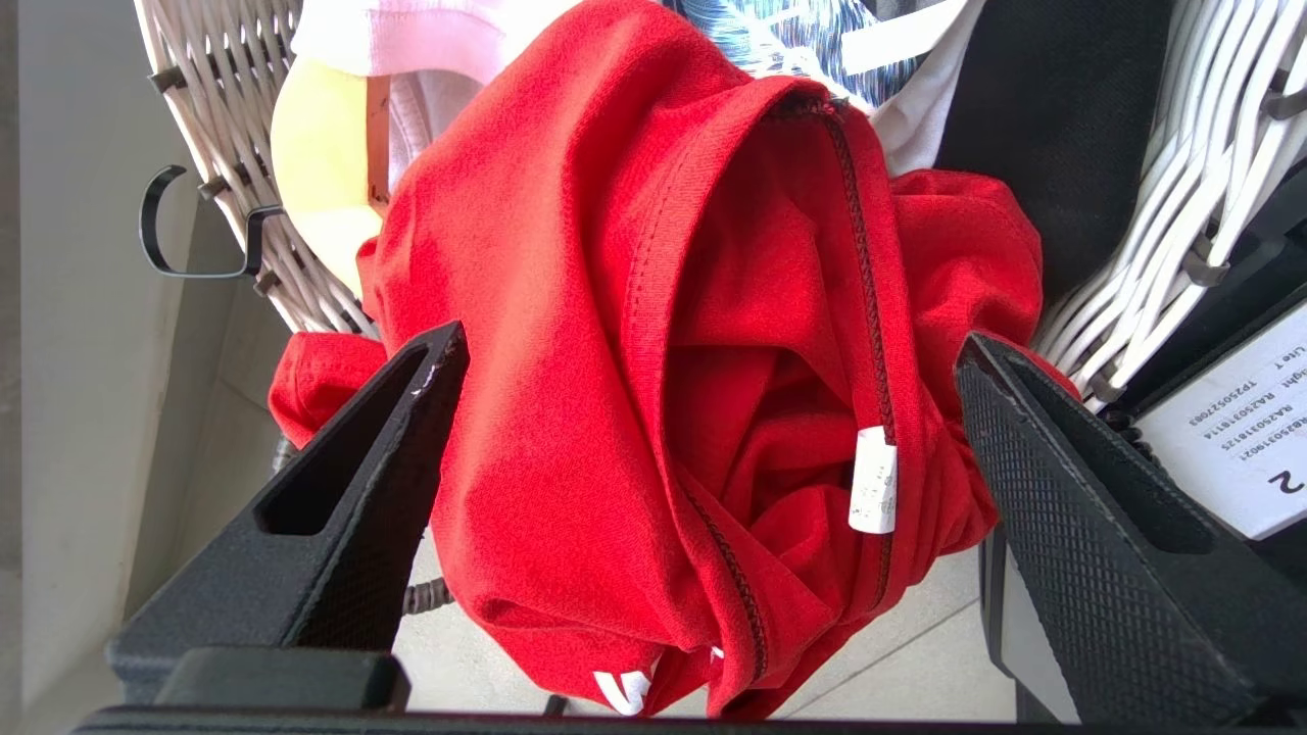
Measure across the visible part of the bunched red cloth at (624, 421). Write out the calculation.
Physical size ≈ 16.1 cm
Opposite edges: (453, 594), (884, 161)
Apparent size = √((884 − 453)² + (594 − 161)²) = 611 px
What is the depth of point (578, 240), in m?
0.149
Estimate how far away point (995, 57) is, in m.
0.182
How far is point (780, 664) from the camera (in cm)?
17.5
